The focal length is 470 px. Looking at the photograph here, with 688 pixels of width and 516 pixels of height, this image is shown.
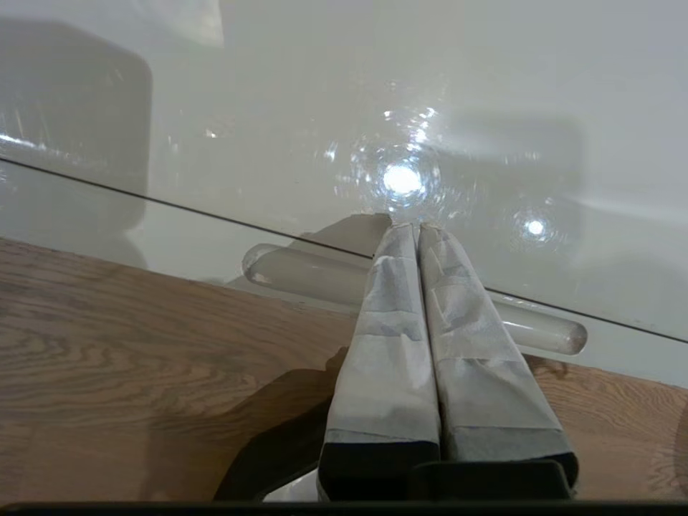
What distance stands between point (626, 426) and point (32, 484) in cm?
111.2

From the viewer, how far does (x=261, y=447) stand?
0.735 meters

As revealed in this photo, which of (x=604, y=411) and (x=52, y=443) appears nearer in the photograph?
(x=52, y=443)

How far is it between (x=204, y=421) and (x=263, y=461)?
0.141 metres

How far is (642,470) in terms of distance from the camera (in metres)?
0.989

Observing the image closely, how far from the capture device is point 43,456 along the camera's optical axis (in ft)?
2.384

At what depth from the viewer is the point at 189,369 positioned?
0.748 meters

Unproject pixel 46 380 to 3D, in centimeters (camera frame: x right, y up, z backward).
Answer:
(-43.8, -18.1, -71.0)

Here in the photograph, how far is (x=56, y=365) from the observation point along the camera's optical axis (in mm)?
709

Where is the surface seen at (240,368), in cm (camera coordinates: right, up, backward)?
(-16.7, -18.0, -76.4)

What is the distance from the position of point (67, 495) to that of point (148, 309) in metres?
0.312

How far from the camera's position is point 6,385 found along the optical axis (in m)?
0.701

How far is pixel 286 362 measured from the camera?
30.60 inches

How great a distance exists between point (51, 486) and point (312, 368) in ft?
1.420

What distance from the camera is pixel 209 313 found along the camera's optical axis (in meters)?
0.743

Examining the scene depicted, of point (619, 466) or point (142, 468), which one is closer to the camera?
point (142, 468)

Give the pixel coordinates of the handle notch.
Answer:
(537, 333)
